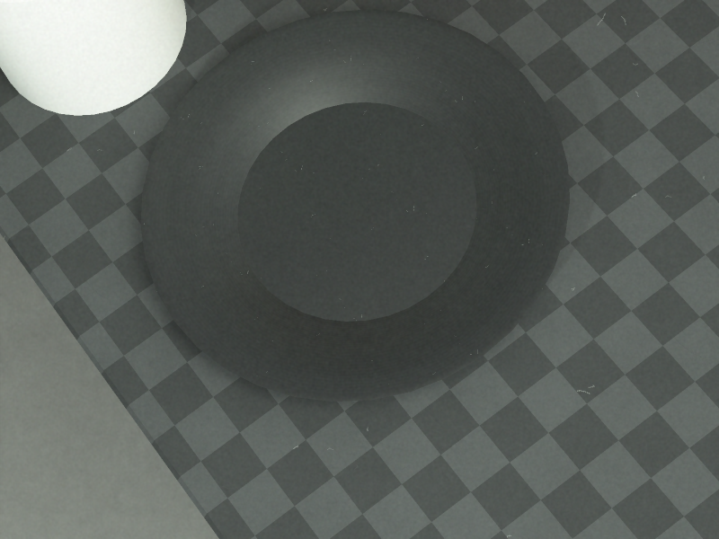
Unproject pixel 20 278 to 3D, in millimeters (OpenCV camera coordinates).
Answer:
(-329, 8, 1637)

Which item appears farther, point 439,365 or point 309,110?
point 309,110

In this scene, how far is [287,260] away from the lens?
723 millimetres

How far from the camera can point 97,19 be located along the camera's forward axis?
706 mm

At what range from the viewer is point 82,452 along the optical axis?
61.38 inches

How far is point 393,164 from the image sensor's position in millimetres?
734

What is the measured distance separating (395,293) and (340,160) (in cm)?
6.8

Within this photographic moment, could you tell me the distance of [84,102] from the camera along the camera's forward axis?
0.758 metres

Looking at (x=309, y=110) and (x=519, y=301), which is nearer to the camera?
(x=519, y=301)

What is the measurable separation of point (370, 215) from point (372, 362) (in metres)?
0.071

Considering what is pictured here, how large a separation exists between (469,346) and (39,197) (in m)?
0.211

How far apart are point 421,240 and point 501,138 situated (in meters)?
0.056

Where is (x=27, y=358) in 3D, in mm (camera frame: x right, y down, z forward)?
(-315, 85, 1603)

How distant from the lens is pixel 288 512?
68.4cm

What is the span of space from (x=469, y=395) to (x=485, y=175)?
0.098 meters

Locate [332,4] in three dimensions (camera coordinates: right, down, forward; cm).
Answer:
(-1.3, -12.1, 77.5)

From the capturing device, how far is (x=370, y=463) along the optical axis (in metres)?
0.687

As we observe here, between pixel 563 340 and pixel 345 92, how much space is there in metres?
0.150

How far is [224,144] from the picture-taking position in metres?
0.742

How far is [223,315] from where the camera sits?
70.7 centimetres
